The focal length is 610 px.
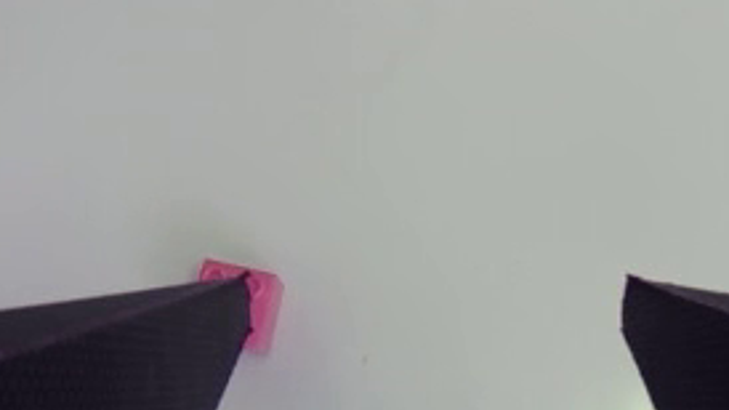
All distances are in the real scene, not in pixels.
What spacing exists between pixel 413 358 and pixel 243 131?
13.1cm

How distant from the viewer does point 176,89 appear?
296 millimetres

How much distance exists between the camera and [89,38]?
312 mm

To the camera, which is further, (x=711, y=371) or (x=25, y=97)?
(x=25, y=97)

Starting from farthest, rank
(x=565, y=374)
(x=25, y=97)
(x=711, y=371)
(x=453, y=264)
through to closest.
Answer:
(x=25, y=97)
(x=453, y=264)
(x=565, y=374)
(x=711, y=371)

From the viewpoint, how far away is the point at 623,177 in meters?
0.268

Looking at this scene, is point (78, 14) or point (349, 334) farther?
point (78, 14)

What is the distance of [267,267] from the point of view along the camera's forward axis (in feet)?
0.854

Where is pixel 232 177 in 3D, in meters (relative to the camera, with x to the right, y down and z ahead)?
(-0.061, -0.012, 0.276)

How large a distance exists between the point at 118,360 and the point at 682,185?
270 mm

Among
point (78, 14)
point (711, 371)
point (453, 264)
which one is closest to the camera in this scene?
point (711, 371)

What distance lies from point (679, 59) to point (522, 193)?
0.126 m

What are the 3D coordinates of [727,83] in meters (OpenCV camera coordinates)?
(0.199, -0.064, 0.285)

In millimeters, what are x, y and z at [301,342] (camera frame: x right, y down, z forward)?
(-27, 57, 248)

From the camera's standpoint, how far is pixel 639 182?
266mm

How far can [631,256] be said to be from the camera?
0.832ft

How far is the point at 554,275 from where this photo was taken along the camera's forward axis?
253mm

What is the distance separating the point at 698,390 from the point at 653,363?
0.015 meters

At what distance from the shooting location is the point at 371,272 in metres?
0.258

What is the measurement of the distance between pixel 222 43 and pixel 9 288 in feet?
0.550

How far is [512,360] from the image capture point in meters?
0.240

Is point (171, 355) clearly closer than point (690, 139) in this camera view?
Yes

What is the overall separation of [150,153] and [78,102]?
58 mm
